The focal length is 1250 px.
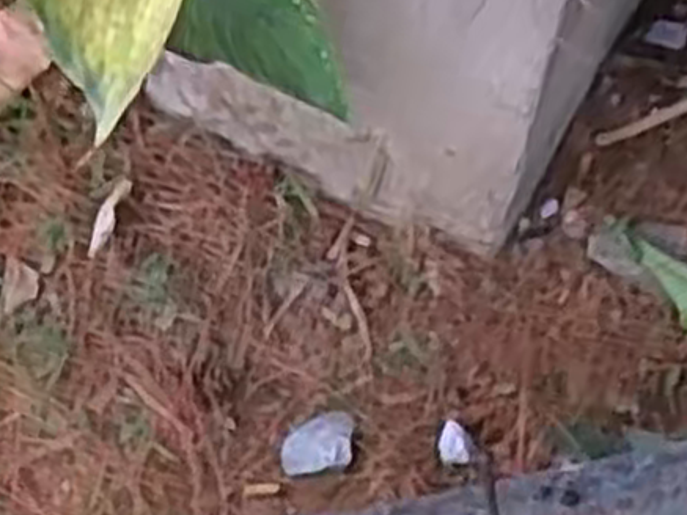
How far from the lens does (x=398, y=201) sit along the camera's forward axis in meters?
0.91

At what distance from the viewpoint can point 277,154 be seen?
0.93 m

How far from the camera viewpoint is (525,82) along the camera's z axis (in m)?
0.78

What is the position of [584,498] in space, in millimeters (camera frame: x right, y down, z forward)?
(119, 120, 638)

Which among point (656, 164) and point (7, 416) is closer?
point (7, 416)

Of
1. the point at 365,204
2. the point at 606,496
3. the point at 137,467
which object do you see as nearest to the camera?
the point at 606,496

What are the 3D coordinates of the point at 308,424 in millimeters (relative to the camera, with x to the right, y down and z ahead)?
(-24, 113, 846)

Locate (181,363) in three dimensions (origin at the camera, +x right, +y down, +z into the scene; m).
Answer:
(-0.111, 0.073, 0.855)

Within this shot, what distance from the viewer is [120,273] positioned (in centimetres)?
88.2

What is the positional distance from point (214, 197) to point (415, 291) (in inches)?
6.33

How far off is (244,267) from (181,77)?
0.499ft

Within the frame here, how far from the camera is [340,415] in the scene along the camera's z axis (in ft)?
2.79

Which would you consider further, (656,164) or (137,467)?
(656,164)

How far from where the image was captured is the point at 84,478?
0.82 metres

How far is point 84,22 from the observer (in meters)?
0.35

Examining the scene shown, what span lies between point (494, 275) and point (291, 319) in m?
0.15

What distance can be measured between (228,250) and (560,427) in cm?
26.0

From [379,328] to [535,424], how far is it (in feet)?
0.40

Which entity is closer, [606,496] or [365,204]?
[606,496]

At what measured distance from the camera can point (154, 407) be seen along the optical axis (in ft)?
2.77

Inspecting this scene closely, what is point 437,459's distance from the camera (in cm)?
84.4

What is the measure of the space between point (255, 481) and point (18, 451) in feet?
0.53

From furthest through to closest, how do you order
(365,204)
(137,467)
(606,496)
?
(365,204) → (137,467) → (606,496)
